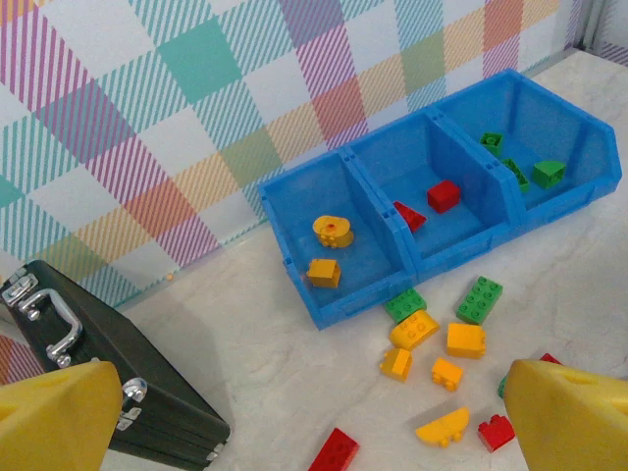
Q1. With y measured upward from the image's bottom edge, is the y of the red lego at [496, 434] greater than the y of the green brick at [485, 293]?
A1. No

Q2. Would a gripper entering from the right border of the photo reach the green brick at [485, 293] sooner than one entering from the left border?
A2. Yes

